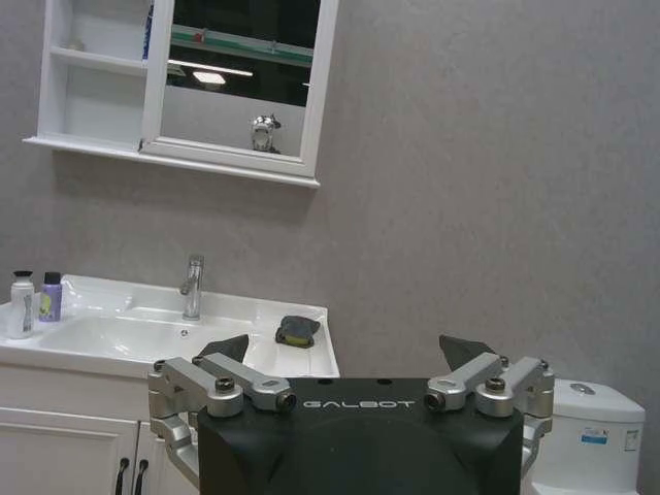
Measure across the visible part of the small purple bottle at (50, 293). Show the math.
True size: about 11.4 cm
Opposite edges: (49, 321), (52, 273)
Size in pixels = sqrt((52 - 49)^2 + (321 - 273)^2) = 48 px
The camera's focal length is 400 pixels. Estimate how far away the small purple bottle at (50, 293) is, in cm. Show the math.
Depth = focal length * true size / size in pixels = 400 * 11.4 / 48 = 95.0 cm
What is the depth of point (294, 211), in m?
1.15
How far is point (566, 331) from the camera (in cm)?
121.4
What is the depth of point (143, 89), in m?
1.08
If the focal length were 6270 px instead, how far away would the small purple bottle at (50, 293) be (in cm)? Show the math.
Depth = focal length * true size / size in pixels = 6270 * 11.4 / 48 = 1489.1 cm
